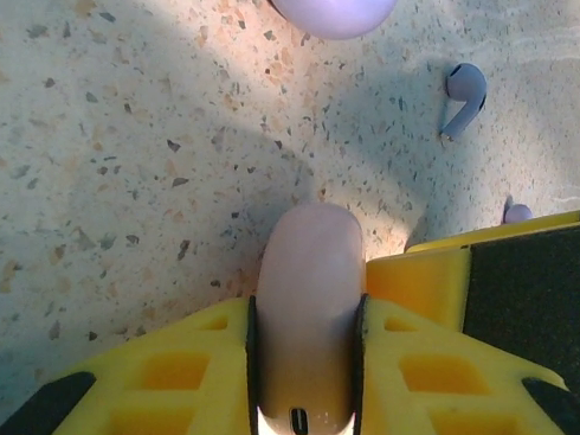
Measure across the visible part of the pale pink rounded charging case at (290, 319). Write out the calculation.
Real size ≈ 1.7 cm
Edge pixels: (257, 316), (352, 325)
Size in the image = sqrt((352 - 257)^2 + (325 - 316)^2) = 95 px
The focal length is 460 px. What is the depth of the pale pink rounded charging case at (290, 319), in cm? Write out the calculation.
Depth = focal length * real size / size in the image = 460 * 1.7 / 95 = 8.2 cm
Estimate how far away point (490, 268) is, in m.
0.085
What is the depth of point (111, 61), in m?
0.082
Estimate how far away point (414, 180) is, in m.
0.175
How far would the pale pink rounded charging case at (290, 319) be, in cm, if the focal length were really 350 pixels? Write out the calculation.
Depth = focal length * real size / size in the image = 350 * 1.7 / 95 = 6.3 cm
